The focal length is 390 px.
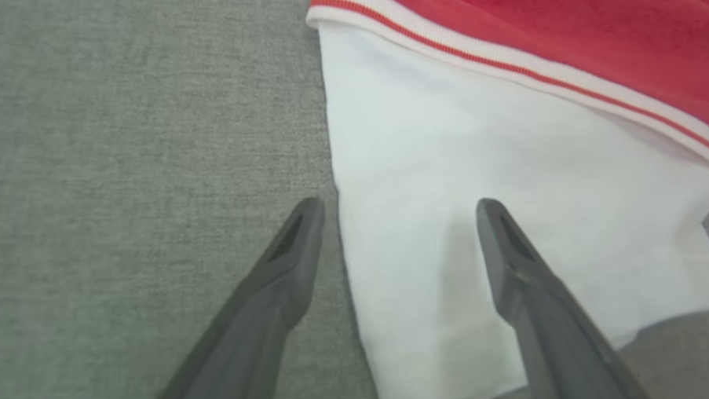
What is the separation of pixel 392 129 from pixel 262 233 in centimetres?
5.1

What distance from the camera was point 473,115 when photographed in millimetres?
124

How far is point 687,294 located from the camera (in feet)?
0.36

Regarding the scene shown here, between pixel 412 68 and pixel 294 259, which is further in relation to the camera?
pixel 412 68

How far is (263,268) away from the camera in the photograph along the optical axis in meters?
0.08

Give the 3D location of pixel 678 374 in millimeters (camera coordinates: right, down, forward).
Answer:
(99, 54, 104)

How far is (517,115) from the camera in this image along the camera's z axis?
0.12 metres

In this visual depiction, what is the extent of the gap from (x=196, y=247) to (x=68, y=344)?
0.113 ft

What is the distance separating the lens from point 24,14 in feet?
0.41

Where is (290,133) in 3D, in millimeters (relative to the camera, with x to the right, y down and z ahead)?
(-19, -20, 118)

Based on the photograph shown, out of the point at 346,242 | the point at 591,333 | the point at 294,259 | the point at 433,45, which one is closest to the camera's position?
the point at 591,333

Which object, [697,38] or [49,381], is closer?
[49,381]

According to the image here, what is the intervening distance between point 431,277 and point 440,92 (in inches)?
2.44

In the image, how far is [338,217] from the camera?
0.360 feet

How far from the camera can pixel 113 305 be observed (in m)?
0.09

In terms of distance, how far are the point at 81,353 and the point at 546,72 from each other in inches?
6.24

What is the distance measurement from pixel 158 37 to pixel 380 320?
114mm

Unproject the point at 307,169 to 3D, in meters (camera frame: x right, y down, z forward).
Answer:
(-0.014, -0.009, 0.113)

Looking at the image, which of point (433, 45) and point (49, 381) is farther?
point (433, 45)

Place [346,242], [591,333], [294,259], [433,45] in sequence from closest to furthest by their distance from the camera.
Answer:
[591,333] → [294,259] → [346,242] → [433,45]

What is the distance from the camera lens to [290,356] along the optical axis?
0.10 meters

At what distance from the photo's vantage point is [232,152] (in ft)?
0.37

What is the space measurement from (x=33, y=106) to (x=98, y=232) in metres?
0.05
